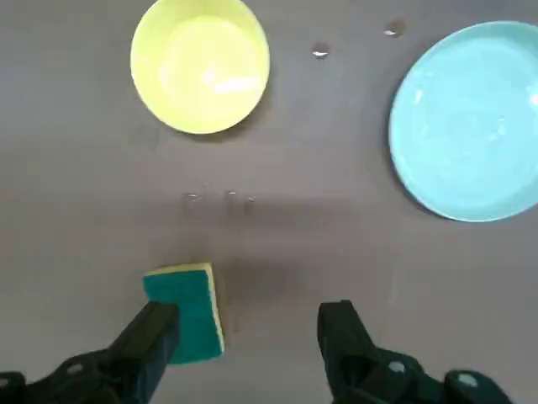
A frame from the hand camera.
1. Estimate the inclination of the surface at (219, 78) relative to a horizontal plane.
~1 deg
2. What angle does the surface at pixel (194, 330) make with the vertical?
~87 deg
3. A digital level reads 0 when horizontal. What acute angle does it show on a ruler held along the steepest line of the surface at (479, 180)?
~2 deg
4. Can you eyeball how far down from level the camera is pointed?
~80 deg
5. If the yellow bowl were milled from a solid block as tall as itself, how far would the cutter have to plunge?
~0.038 m
